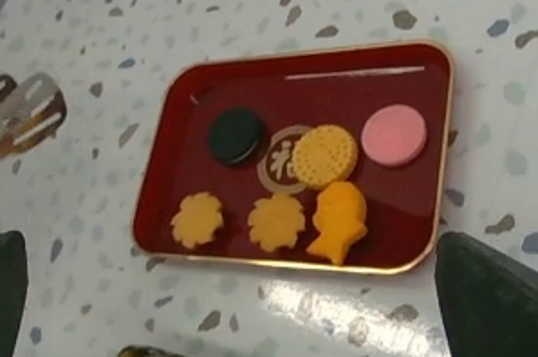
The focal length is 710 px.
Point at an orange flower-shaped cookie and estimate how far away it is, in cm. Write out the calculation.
Location: (277, 220)
Opposite edges: (249, 228), (304, 215)
Size in pixels = sqrt((304 - 249)^2 + (228 - 215)^2) = 57 px
Physical size: about 4.0 cm
Depth = focal length * physical size / size in pixels = 710 * 4.0 / 57 = 49.8 cm
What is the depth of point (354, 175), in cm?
49.2
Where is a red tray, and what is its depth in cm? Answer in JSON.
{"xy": [313, 89], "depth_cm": 54.5}
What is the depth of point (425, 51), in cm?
49.3
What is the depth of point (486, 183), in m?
0.448
